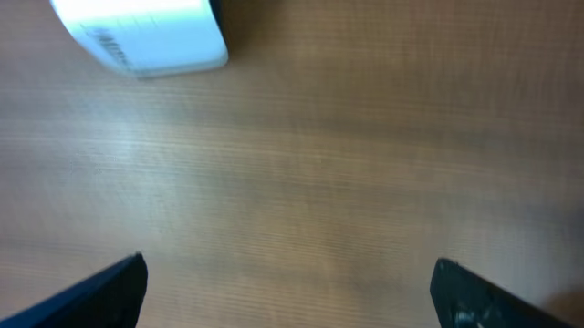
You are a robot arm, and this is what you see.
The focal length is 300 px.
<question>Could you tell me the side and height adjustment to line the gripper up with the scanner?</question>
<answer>left by 9.0 centimeters and up by 6.7 centimeters</answer>
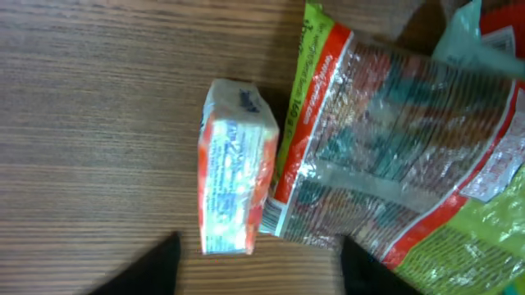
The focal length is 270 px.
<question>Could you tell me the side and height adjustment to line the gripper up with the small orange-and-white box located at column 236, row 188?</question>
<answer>left by 1.0 centimeters and up by 1.0 centimeters</answer>
